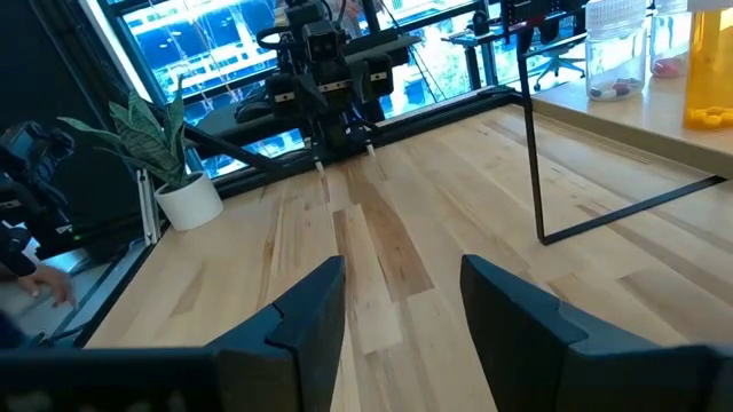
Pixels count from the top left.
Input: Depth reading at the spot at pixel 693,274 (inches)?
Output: 11.0 in
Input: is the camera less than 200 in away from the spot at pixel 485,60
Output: yes
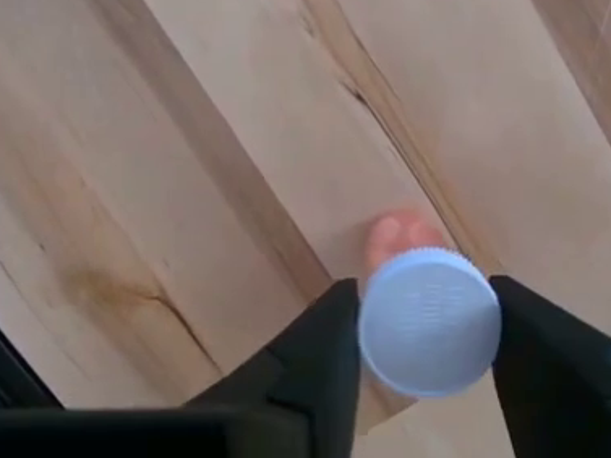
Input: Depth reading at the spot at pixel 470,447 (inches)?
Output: 6.3 in
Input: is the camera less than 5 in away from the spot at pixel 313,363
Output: yes
